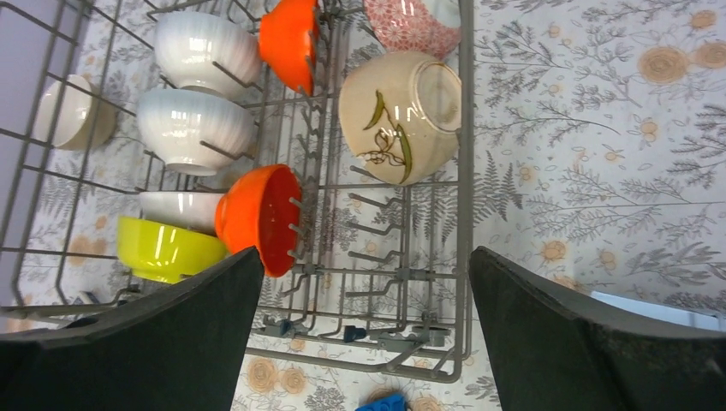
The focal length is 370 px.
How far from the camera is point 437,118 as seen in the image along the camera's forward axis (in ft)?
0.94

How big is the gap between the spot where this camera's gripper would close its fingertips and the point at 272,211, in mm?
210

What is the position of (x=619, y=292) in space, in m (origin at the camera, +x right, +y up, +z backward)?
(0.227, -0.074, -0.329)

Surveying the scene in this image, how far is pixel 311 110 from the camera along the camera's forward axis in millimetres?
429

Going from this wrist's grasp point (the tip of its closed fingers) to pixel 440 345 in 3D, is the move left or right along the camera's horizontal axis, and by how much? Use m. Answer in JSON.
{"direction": "right", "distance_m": 0.069}

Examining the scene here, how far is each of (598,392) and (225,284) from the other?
97mm

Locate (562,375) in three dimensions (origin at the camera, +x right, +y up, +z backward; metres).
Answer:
(0.042, -0.035, -0.078)

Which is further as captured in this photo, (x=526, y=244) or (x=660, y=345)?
(x=526, y=244)

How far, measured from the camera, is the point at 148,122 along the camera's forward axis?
363 mm

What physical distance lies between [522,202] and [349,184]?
189 mm

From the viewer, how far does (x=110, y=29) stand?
2.110 feet

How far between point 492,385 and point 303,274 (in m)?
0.23

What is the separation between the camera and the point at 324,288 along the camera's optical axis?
0.42m

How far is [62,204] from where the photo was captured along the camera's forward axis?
589mm

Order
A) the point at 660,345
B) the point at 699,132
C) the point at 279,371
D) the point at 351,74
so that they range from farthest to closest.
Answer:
the point at 279,371, the point at 699,132, the point at 351,74, the point at 660,345

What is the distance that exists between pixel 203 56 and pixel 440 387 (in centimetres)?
41.1

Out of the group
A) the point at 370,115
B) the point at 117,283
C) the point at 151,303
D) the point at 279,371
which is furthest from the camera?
the point at 117,283

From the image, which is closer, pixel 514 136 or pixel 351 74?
pixel 351 74

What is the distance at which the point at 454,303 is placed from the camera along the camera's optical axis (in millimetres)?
364

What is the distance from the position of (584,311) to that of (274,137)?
445mm

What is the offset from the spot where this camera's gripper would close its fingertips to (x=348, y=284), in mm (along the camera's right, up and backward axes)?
(-20, -65, -261)

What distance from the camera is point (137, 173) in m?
0.55

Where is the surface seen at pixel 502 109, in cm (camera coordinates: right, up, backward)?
(14.6, 10.8, -39.6)

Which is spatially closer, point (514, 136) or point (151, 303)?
point (151, 303)

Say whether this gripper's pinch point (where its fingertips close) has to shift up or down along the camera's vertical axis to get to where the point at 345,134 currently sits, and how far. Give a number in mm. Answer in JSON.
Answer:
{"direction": "up", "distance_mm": 80}

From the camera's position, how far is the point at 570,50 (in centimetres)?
38.6

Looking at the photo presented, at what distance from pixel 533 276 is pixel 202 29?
0.40 m
